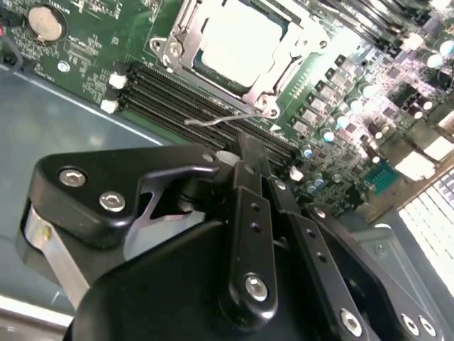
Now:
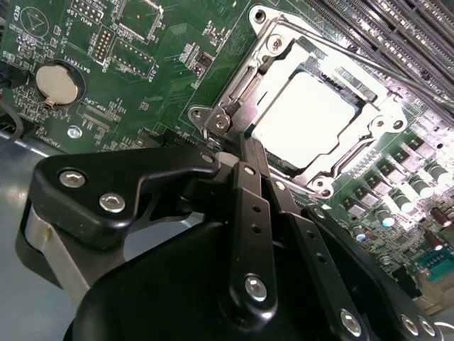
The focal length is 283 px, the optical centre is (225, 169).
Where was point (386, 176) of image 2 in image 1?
[319, 92]
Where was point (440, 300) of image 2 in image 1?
[380, 207]
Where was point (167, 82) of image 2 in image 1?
[130, 18]
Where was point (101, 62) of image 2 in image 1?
[77, 3]
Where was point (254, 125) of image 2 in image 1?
[202, 51]
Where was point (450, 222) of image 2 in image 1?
[380, 134]
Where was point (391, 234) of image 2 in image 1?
[338, 152]
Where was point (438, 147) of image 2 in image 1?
[362, 64]
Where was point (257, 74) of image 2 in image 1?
[197, 4]
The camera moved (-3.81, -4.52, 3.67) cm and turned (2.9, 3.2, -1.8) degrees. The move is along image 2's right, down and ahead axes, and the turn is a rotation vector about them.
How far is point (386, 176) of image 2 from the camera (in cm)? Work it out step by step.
Same point in image 1: (319, 92)
Lens distortion: small
With the camera's turn undone = (319, 92) rotated by (-2.9, -3.2, 1.8) degrees = (303, 111)
Shift in x = 303 − 386 = -83 px
Pixels from centre = 303 − 225 = 78 px
Depth = (focal length × move right − pixels from centre × move ahead) / shift = (283 × (-3.81) − 78 × 3.67) / (-83) = (-1078.23 − 286.26) / (-83) = -1364.49 / (-83) = 16.4 cm
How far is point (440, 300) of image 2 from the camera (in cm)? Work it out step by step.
Same point in image 1: (380, 207)
Lens distortion: small
With the camera's turn undone = (380, 207) rotated by (-2.9, -3.2, 1.8) degrees = (360, 225)
Shift in x = 360 − 440 = -80 px
Pixels from centre = 360 − 225 = 135 px
Depth = (focal length × move right − pixels from centre × move ahead) / shift = (283 × (-3.81) − 135 × 3.67) / (-80) = (-1078.23 − 495.45) / (-80) = -1573.68 / (-80) = 19.7 cm
